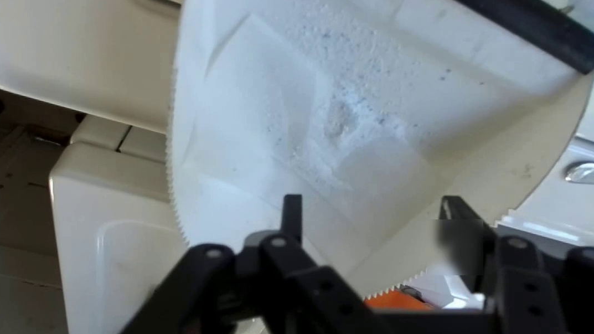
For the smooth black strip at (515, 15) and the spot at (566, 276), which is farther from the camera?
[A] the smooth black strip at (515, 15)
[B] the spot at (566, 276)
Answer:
A
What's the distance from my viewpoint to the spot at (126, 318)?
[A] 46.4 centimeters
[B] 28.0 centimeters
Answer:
A
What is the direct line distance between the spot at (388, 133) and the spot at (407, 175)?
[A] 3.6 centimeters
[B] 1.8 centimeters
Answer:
A
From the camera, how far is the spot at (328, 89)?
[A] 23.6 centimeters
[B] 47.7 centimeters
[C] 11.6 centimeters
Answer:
A
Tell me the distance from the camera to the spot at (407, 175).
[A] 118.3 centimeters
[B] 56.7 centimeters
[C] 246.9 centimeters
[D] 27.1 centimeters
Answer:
D
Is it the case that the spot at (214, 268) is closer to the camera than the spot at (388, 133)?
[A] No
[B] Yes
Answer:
B
